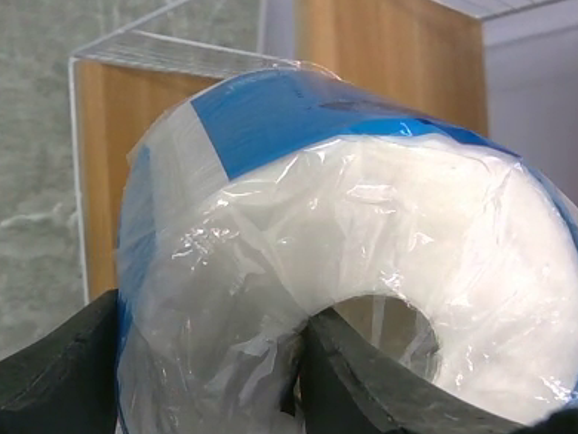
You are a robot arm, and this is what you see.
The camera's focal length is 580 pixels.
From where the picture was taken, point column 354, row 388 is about 8.5 cm away.
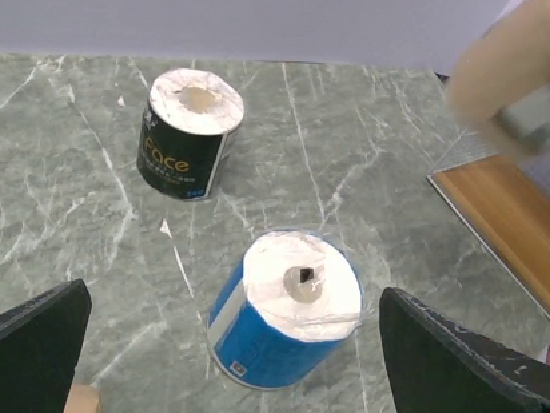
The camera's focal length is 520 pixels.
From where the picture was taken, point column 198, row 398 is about 44.3 cm away.
